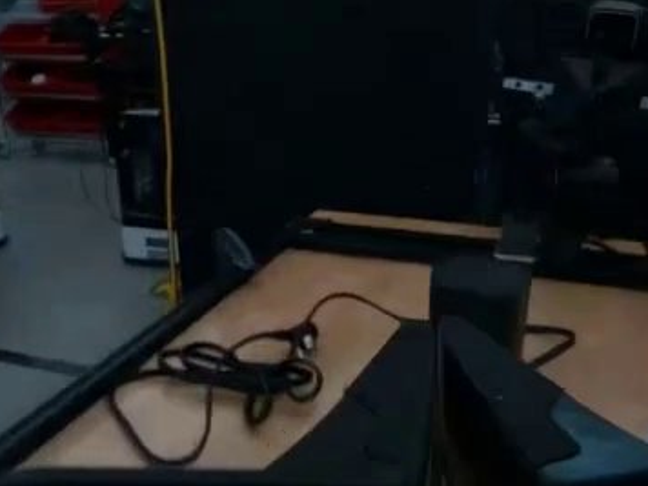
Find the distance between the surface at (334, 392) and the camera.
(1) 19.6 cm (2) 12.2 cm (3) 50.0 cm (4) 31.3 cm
(3) 50.0 cm
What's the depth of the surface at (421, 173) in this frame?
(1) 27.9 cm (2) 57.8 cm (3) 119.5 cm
(3) 119.5 cm
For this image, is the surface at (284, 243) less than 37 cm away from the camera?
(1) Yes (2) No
(2) No
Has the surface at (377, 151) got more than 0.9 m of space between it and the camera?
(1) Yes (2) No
(1) Yes
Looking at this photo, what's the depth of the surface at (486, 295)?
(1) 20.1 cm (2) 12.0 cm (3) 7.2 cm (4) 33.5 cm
(4) 33.5 cm
